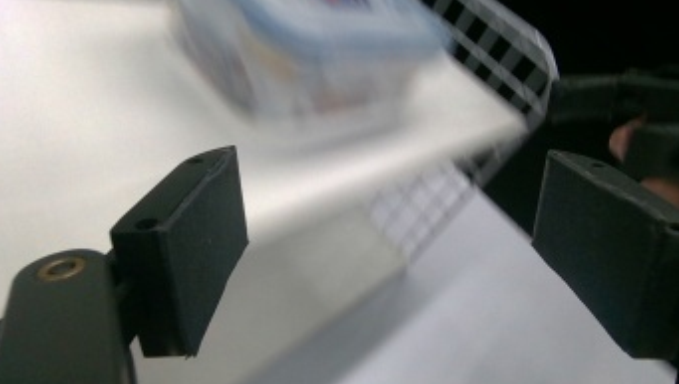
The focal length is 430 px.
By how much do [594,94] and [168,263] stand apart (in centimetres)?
26.2

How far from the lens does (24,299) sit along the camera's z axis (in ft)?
0.211

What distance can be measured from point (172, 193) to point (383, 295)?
35.2cm

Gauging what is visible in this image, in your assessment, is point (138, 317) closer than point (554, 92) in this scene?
Yes

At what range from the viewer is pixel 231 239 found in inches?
4.03

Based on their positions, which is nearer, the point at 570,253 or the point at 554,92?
the point at 570,253

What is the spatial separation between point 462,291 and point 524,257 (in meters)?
0.144

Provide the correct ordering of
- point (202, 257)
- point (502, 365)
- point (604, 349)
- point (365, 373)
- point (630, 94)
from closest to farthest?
point (202, 257) < point (630, 94) < point (365, 373) < point (502, 365) < point (604, 349)

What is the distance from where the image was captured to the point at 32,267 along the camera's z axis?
0.072m

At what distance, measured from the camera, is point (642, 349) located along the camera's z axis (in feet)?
0.247

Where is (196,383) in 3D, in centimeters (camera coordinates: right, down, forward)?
(-9.3, 12.5, 28.8)

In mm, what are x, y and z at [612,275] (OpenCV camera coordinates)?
(52, 16, 79)

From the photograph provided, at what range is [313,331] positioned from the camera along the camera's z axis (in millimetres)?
348

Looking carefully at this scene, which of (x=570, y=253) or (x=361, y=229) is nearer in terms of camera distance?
(x=570, y=253)

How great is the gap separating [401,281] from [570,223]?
35.3 cm

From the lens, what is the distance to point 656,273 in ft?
0.227

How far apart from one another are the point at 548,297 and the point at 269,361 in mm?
366

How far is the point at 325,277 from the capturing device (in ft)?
1.257

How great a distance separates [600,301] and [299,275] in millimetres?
307

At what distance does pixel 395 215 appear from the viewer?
19.79 inches

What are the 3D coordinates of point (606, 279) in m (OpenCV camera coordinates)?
(0.052, 0.017, 0.081)

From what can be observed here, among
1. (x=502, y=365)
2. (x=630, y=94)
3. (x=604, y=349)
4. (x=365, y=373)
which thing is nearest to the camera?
(x=630, y=94)

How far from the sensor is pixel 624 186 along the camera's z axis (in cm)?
8.0
